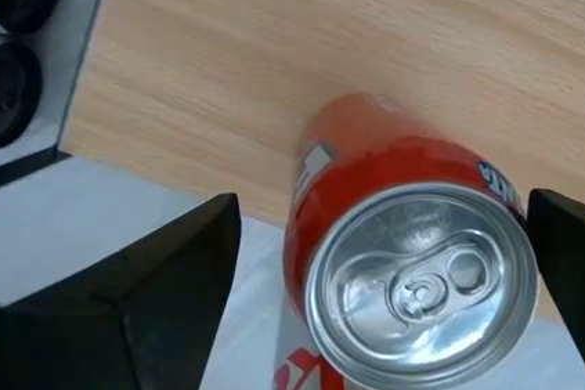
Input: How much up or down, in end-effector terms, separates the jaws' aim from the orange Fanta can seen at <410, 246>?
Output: Down: 0.4 centimetres.
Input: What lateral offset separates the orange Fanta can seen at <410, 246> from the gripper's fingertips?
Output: Right: 0.6 centimetres.
